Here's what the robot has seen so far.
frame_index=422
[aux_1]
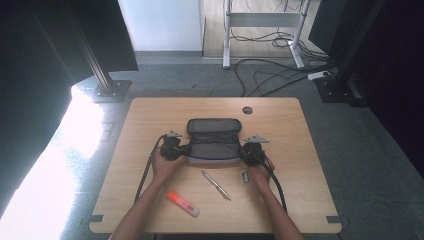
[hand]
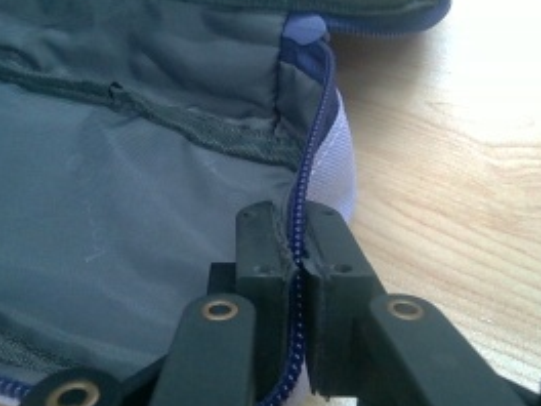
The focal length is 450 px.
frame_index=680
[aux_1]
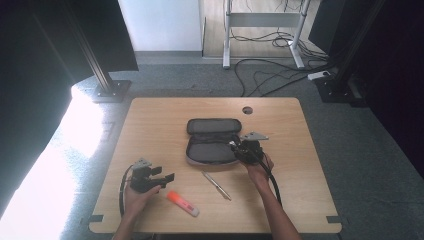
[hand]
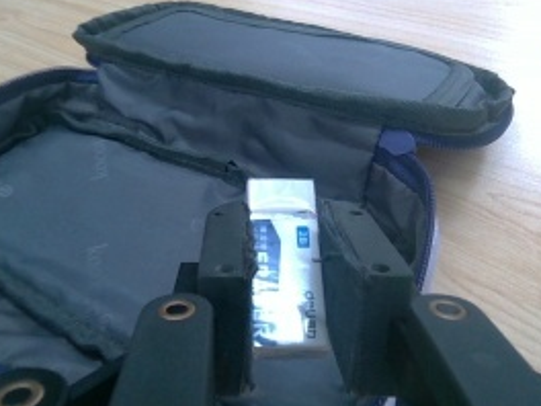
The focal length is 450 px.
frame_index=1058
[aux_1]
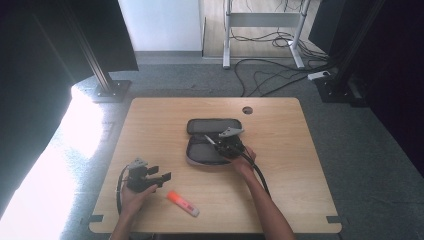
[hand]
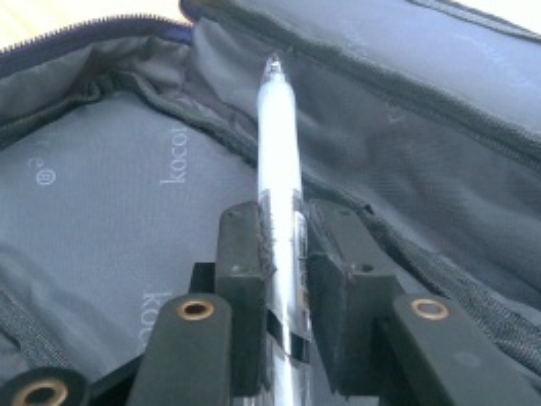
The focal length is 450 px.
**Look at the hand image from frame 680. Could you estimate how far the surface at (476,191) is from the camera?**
20.5 cm

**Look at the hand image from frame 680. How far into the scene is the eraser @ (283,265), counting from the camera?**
9.4 cm

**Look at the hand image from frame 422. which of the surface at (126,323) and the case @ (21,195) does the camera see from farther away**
the case @ (21,195)

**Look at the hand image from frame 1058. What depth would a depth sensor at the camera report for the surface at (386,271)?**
7.3 cm

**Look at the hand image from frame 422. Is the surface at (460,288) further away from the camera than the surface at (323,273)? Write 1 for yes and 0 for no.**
1

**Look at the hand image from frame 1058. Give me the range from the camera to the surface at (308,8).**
16.5 cm

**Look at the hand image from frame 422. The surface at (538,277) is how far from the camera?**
12.9 cm

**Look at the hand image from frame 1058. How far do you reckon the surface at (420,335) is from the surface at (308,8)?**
13.6 cm

